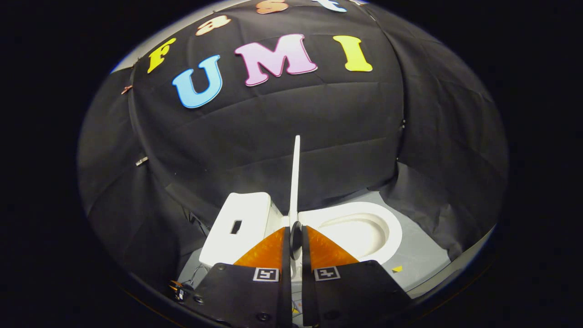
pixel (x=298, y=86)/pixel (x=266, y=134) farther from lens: Pixel (x=266, y=134)
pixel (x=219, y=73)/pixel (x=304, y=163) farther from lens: Pixel (x=304, y=163)
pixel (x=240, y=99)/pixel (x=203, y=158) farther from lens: Pixel (x=203, y=158)
